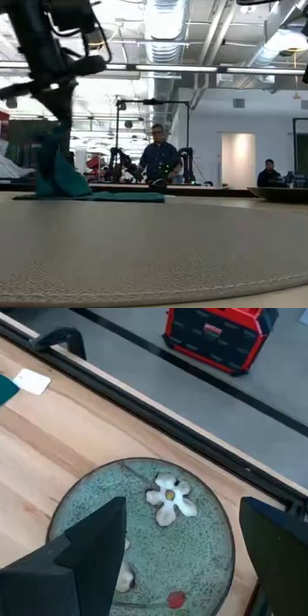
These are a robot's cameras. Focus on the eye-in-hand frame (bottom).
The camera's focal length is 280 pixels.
1. Does the floral plate at (143,521) lie closer than 570 mm to the tips of the claw? Return a boolean.
true
